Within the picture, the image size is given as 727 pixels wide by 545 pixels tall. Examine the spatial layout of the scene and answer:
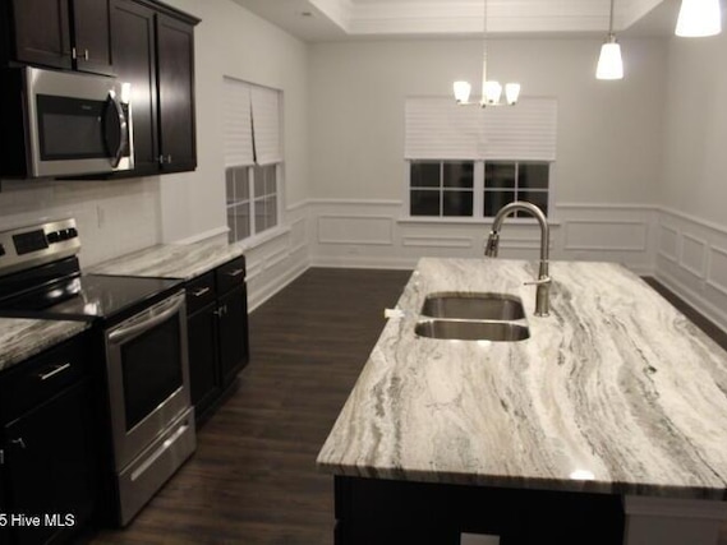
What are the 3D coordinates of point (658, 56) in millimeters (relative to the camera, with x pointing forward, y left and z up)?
(7444, -3239, 2370)

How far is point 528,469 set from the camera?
1.41 metres

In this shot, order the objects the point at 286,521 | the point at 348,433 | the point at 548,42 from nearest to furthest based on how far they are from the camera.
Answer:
the point at 348,433, the point at 286,521, the point at 548,42

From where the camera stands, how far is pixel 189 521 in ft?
9.30

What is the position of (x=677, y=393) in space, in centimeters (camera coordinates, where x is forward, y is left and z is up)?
(182, -84, -33)

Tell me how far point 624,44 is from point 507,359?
652 centimetres

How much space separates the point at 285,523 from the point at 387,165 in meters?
5.89

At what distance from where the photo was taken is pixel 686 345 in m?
2.24

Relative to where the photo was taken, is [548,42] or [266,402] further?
[548,42]

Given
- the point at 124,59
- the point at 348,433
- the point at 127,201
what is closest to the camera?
the point at 348,433

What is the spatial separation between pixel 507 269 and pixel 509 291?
49cm

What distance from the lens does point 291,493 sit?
120 inches

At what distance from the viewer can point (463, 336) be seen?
2684 mm

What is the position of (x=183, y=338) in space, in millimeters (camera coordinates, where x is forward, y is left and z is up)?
(3309, 877, -324)

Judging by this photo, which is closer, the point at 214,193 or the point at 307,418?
the point at 307,418

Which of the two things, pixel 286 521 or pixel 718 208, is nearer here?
pixel 286 521

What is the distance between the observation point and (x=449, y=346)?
222 centimetres

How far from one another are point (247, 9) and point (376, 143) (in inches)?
105

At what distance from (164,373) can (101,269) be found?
76cm

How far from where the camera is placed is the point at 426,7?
289 inches

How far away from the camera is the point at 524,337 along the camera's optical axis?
8.15 feet

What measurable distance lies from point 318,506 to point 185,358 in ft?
3.23

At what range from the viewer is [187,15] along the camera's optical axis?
4019mm
